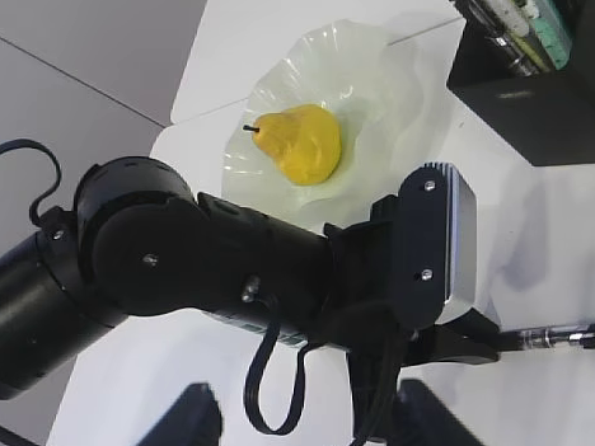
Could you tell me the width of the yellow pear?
7.1 centimeters
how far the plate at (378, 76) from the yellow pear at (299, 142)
9.3 centimeters
